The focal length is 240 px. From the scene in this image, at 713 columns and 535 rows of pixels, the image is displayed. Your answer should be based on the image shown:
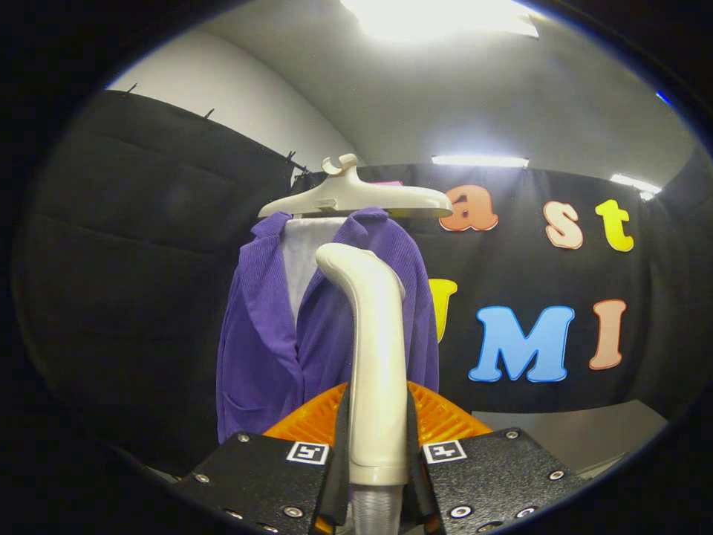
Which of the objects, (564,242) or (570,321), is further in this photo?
(564,242)

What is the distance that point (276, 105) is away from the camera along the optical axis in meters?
1.494

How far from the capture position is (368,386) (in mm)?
103

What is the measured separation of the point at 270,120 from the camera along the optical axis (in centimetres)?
146.6

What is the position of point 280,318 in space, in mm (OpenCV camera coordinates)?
(-107, 80, 322)

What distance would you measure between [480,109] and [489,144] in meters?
0.595

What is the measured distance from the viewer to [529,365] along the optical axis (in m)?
0.576

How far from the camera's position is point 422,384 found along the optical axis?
26.3 cm

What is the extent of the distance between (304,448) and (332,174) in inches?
18.06

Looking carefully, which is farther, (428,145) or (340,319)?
(428,145)

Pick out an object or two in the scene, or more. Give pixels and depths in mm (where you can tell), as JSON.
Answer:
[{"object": "pale hanger", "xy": [356, 197]}, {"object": "garment steamer", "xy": [376, 357], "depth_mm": 115}, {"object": "purple garment", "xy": [265, 334], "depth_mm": 297}, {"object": "white inner panel", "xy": [301, 260], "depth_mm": 368}]

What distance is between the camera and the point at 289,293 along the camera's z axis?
352 mm

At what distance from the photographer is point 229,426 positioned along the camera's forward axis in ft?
1.028

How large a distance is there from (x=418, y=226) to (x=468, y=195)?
0.263 metres

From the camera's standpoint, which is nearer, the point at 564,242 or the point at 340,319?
the point at 340,319

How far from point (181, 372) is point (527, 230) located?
142.7cm

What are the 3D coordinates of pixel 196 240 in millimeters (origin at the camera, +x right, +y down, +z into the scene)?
(-612, -124, 779)

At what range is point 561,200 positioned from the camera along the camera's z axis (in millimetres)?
702
